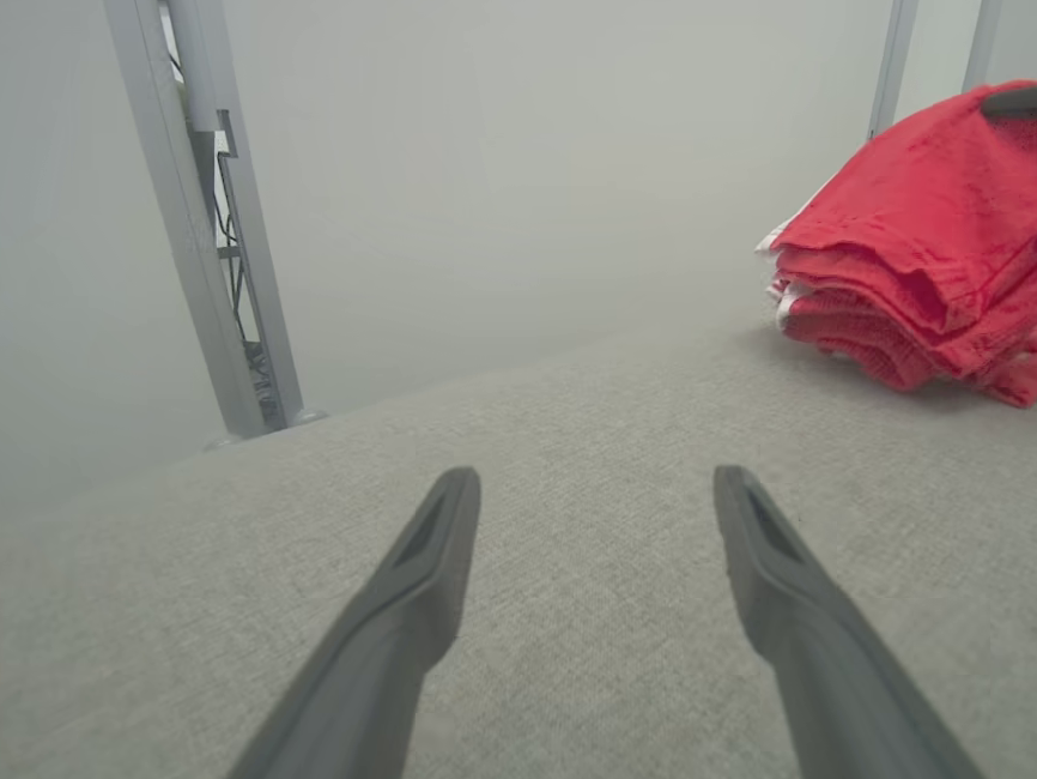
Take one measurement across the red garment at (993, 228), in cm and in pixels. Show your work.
Actual span ~ 14.3 cm
Edge pixels: (935, 374), (1036, 121)
Apparent span = sqrt((1036 - 935)**2 + (374 - 121)**2) = 272 px
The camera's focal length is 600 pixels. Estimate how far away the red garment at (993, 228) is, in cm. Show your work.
Distance from the camera = focal length * actual span / apparent span = 600 * 14.3 / 272 = 31.5 cm
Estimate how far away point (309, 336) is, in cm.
54.9
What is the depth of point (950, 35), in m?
0.87
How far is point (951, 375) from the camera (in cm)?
30.8
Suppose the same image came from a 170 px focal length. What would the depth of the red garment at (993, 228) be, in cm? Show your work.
Distance from the camera = focal length * actual span / apparent span = 170 * 14.3 / 272 = 8.9 cm
